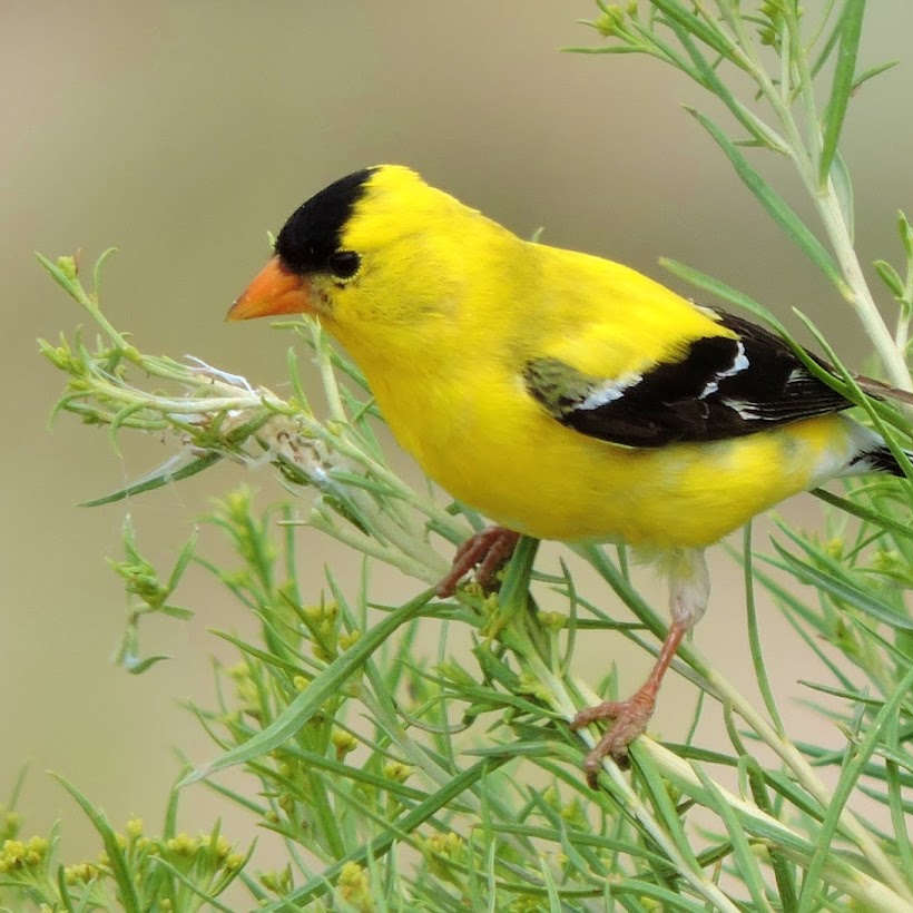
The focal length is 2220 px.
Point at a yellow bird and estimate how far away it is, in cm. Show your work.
Pixel: (560, 389)
Opposite edges: (282, 228), (768, 507)
Span in the image = √((768 − 282)² + (507 − 228)²) = 560 px
True span ≈ 8.2 cm
Distance from the camera = focal length × true span ÷ span in the image = 2220 × 8.2 ÷ 560 = 32.5 cm
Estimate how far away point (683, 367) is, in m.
0.336
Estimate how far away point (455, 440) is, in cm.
30.7
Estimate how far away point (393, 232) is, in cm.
32.8
